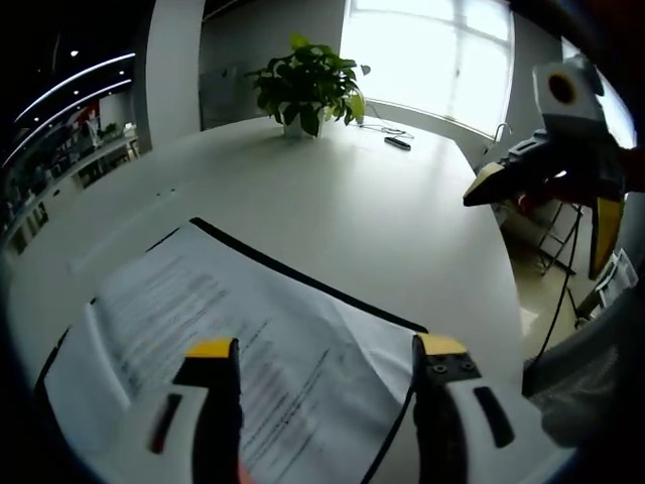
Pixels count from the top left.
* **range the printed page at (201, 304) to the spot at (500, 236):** 18 inches
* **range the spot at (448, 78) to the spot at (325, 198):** 86 inches
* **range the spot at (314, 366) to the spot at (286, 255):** 5 inches
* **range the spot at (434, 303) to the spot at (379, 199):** 8 inches
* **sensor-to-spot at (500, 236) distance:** 12 inches
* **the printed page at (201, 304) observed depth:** 6 inches
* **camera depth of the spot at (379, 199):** 13 inches
